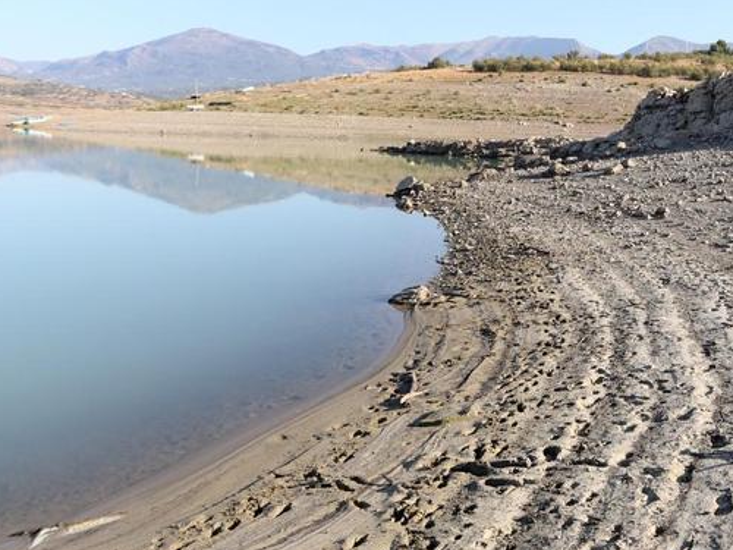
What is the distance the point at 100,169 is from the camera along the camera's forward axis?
3999 cm

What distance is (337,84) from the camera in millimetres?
71694

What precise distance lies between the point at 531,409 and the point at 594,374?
932mm

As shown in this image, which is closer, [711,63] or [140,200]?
[140,200]

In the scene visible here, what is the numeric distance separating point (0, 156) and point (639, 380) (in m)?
44.4

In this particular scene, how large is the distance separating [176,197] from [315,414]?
71.8 feet

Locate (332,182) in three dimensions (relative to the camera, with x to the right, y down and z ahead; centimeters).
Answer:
(-104, -312, 3176)

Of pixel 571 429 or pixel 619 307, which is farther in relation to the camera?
pixel 619 307

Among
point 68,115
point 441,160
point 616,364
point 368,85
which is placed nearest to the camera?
point 616,364

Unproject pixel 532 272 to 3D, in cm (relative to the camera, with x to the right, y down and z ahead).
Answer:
(244, -4, 1335)

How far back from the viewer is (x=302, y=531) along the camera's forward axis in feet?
19.7

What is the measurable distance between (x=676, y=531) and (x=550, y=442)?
1.81 meters

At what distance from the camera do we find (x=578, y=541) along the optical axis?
503cm

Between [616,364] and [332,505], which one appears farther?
[616,364]

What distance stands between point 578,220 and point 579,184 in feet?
18.6

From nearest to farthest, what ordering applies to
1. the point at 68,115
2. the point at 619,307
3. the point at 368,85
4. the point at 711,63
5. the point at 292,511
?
the point at 292,511
the point at 619,307
the point at 711,63
the point at 368,85
the point at 68,115

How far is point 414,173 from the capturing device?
3251cm

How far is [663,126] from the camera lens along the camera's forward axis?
30480 mm

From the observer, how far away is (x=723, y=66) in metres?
53.3

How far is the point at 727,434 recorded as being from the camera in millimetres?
6098

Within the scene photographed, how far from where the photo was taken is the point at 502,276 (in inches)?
531

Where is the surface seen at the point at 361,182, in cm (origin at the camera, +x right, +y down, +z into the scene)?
(-7, -307, 3109)

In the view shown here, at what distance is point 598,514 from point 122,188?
29421 millimetres
